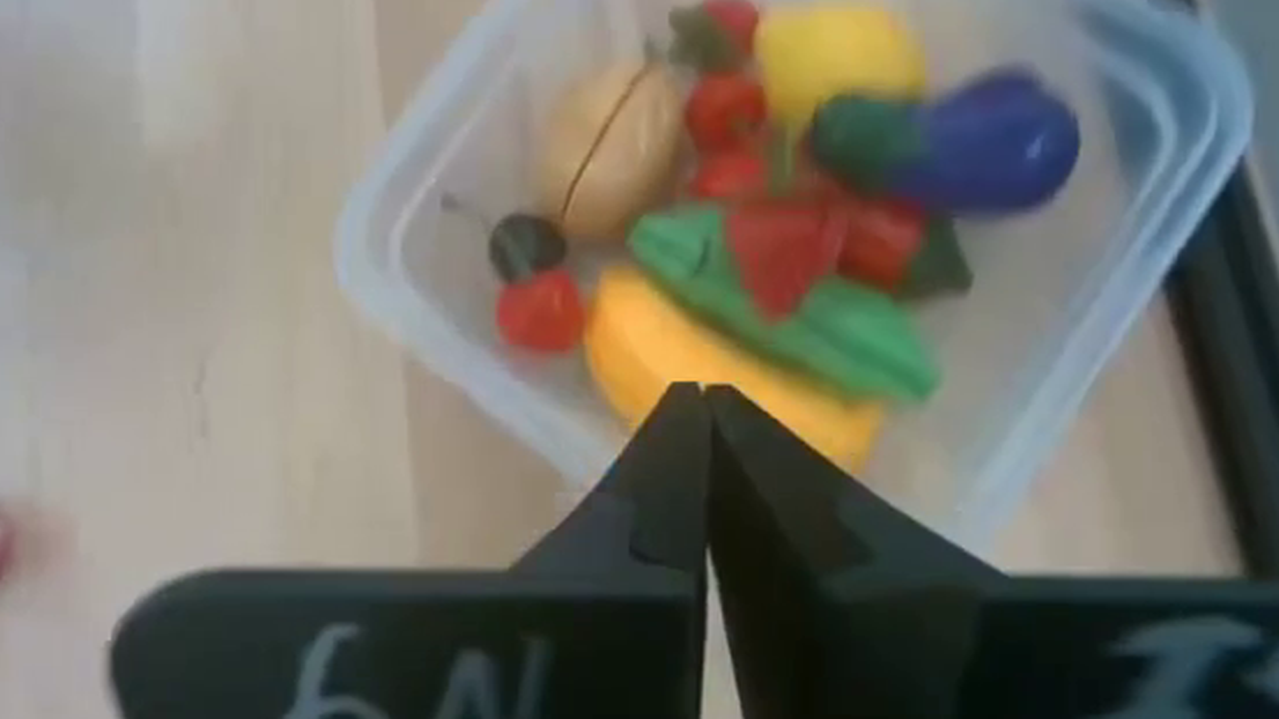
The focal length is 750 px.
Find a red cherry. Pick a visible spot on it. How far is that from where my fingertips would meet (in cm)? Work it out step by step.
Where the fingertips would meet: pixel (698, 439), depth ≈ 10.9 cm
Red cherry: pixel (540, 304), depth ≈ 21.9 cm
Ahead = object depth - fingertip depth = 21.9 - 10.9 = 11.0 cm
Right of the fingertips ≈ -3.6 cm
Down from the fingertips ≈ -2.1 cm
Total distance = √(ahead² + right² + down²) = √(11.0² + (-3.6)² + (-2.1)²) = 11.8 cm
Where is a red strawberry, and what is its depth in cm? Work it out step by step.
Pixel: (785, 232)
Edges: (738, 271), (847, 228)
Size in the image = √((847 - 738)² + (271 - 228)²) = 117 px
True size ≈ 3.2 cm
Depth = focal length × true size / size in the image = 750 × 3.2 / 117 = 20.5 cm
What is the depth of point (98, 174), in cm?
27.7
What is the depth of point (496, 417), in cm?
24.9
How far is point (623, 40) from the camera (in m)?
0.263
